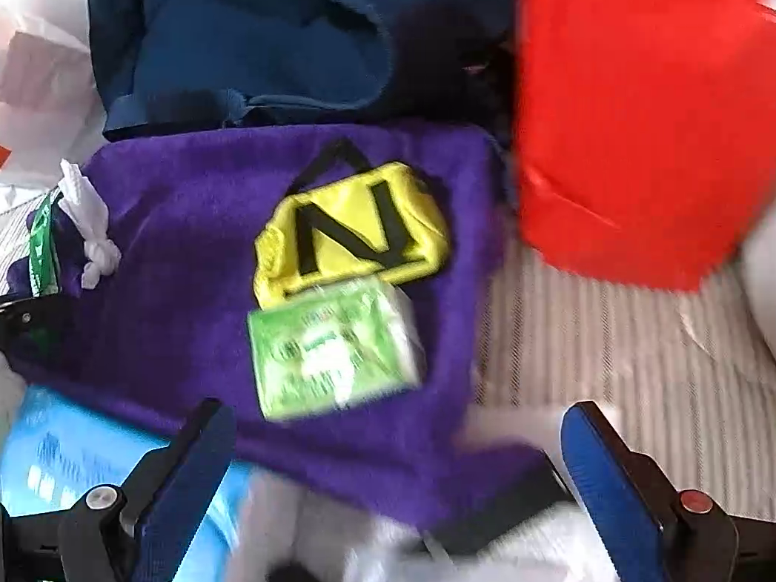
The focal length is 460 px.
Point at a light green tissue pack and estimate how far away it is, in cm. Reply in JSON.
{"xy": [335, 354], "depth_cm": 20.2}
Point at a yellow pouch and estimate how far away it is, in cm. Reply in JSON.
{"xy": [353, 229], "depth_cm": 25.2}
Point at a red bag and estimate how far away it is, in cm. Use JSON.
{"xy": [671, 22], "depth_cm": 11.2}
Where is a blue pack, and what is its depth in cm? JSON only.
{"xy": [71, 444], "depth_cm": 15.6}
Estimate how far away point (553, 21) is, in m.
0.14
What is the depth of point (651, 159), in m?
0.16
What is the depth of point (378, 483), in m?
0.16
